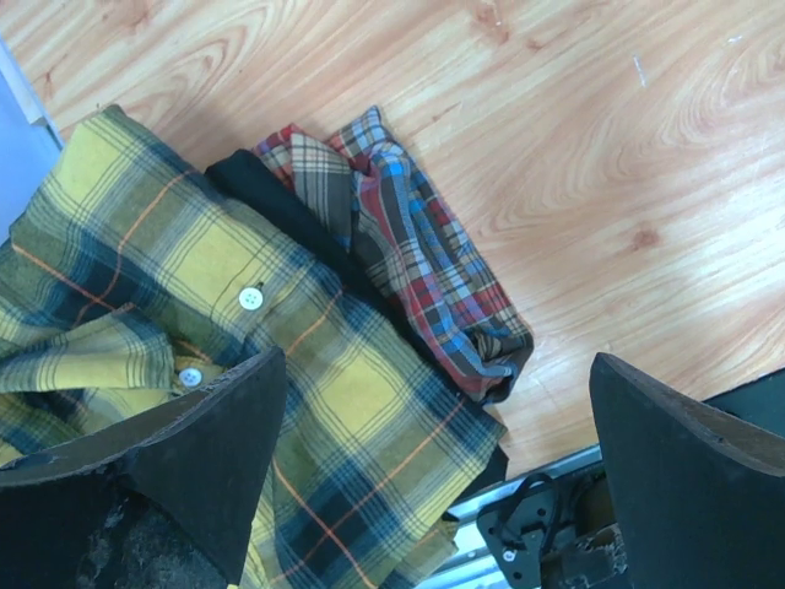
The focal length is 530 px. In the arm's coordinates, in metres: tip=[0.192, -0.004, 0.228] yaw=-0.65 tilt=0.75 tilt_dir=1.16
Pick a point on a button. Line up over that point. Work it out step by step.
Button: pixel (250, 297)
Going straight down, the gripper lands at: (507, 274)
Offset right in the picture ≈ -0.135 m
Offset up in the picture ≈ -0.007 m
Picture right, in the arm's axes = (cos(yaw), sin(yaw)) = (cos(-0.65), sin(-0.65)) = (0.796, -0.605)
Picture up, in the arm's axes = (-sin(yaw), cos(yaw)) = (0.605, 0.796)
Move = offset right × picture right + offset up × picture up = -0.135 × (0.796, -0.605) + (-0.007) × (0.605, 0.796) = (-0.112, 0.076) m
New position = tip + move = (0.192, -0.004) + (-0.112, 0.076) = (0.080, 0.072) m
Distance to move = √((-0.112)² + 0.076²) = 0.135 m
Lined up already (within 0.02 m)? 0.135 ≥ 0.02, so no
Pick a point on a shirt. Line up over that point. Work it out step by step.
Shirt: pixel (355, 177)
Going straight down, the gripper lands at: (507, 274)
Offset right in the picture ≈ -0.098 m
Offset up in the picture ≈ 0.063 m
Picture right, in the arm's axes = (cos(yaw), sin(yaw)) = (cos(-0.65), sin(-0.65)) = (0.796, -0.605)
Picture up, in the arm's axes = (-sin(yaw), cos(yaw)) = (0.605, 0.796)
Move = offset right × picture right + offset up × picture up = -0.098 × (0.796, -0.605) + 0.063 × (0.605, 0.796) = (-0.040, 0.109) m
New position = tip + move = (0.192, -0.004) + (-0.040, 0.109) = (0.152, 0.105) m
Distance to move = √((-0.040)² + 0.109²) = 0.116 m
Lined up already (within 0.02 m)? 0.116 ≥ 0.02, so no
